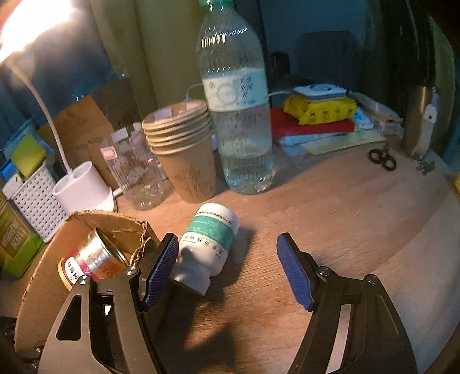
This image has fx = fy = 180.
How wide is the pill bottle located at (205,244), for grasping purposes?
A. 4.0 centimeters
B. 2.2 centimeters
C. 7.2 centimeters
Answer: A
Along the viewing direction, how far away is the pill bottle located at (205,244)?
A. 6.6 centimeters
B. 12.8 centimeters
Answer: B
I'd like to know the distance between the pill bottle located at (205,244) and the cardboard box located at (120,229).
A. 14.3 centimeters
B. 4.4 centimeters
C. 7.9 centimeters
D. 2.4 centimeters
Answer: C
